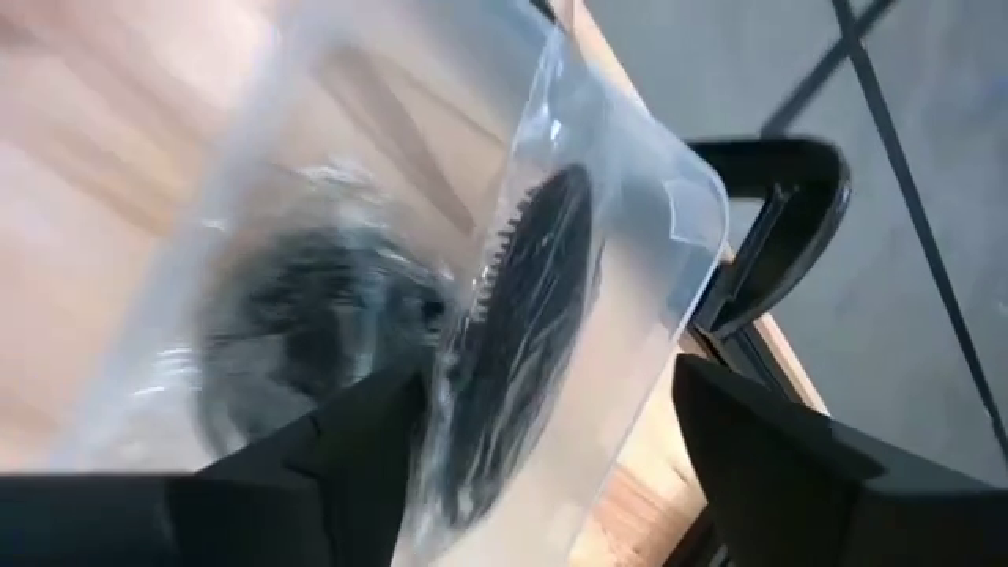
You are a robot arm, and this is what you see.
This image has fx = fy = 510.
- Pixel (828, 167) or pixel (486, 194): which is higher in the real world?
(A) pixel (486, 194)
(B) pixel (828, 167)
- (B)
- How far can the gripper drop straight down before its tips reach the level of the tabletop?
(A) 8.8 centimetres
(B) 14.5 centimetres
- (A)
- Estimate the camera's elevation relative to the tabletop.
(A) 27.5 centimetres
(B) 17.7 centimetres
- (B)
